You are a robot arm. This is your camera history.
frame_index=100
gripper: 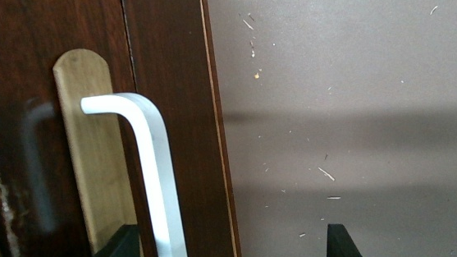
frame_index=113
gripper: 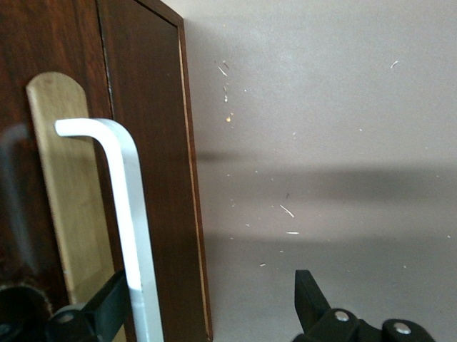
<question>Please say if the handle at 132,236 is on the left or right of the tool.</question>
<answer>Left.</answer>
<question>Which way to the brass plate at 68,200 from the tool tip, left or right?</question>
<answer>Left.</answer>
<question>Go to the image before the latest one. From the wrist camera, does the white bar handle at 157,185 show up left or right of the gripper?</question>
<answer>Left.</answer>
